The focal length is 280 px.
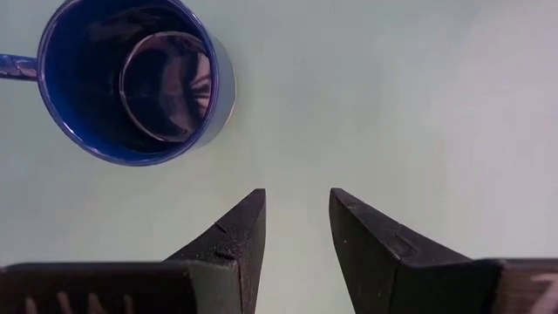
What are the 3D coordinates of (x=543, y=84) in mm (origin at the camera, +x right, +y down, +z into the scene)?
(224, -62, 238)

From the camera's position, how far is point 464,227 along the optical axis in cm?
25.8

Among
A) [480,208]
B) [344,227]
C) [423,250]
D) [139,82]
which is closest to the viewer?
[423,250]

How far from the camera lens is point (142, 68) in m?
0.231

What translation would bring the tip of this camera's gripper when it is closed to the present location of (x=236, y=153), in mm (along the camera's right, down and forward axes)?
(-47, -22, 142)

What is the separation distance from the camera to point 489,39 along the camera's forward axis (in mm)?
234

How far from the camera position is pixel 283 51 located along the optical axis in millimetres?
238

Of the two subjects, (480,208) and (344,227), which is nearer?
(344,227)

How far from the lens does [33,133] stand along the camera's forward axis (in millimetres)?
252

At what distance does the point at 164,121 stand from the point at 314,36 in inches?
5.68

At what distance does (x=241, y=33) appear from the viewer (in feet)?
0.776

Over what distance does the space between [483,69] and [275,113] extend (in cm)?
17.9

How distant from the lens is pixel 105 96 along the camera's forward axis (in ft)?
0.674

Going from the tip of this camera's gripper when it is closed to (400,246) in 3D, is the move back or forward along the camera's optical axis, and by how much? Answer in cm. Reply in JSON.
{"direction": "back", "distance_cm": 4.4}

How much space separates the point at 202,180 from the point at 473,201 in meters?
0.245

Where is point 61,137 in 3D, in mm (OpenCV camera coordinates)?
(-194, -18, 252)

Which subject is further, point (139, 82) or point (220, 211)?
point (220, 211)

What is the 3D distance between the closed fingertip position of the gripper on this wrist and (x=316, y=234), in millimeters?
163

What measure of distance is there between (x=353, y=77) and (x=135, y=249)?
0.252 m

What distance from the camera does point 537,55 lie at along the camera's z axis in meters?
0.235

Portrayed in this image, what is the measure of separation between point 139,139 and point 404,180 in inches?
8.75

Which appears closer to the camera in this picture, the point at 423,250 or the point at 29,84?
the point at 423,250

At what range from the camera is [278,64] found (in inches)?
9.44

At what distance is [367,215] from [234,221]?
0.125 ft

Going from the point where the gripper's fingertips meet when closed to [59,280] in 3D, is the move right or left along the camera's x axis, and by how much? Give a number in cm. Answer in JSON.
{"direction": "left", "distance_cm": 3.6}

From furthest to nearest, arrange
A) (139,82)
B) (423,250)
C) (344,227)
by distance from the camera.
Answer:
(139,82)
(344,227)
(423,250)

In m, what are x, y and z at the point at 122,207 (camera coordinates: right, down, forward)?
(-0.143, 0.045, 0.260)
